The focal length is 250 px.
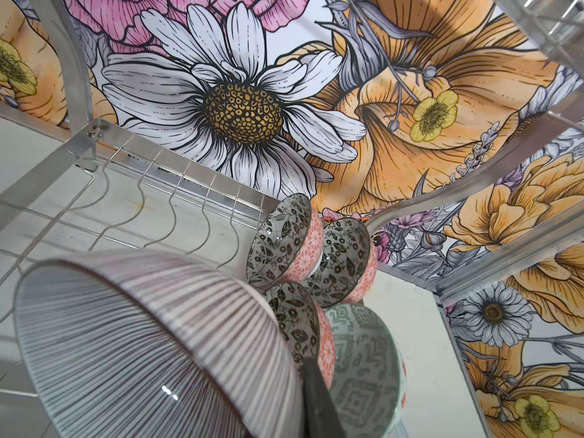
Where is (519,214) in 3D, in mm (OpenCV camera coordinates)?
(412, -7, 444)

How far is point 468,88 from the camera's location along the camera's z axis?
0.313 m

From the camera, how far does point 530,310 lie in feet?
1.476

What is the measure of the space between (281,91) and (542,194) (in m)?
0.458

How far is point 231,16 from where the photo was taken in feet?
0.896

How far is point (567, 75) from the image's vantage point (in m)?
0.301

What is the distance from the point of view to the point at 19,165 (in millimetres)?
284

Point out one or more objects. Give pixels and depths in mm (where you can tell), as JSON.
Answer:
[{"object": "striped bowl", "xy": [147, 341]}, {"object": "green geometric bowl", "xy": [362, 360], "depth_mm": 255}]

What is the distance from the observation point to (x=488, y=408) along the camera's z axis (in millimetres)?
449

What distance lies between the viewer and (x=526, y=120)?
33.6 centimetres

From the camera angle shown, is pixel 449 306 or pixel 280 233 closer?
pixel 280 233

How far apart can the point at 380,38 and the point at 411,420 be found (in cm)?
45.4

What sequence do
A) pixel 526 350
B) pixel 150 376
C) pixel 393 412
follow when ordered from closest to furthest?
pixel 150 376, pixel 393 412, pixel 526 350

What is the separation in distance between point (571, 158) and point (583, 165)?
2.8 cm

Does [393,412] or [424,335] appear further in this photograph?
[424,335]

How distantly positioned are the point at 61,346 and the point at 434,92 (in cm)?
39.9

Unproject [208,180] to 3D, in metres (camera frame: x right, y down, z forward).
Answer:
(-0.113, -0.047, 0.333)

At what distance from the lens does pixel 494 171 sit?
230mm
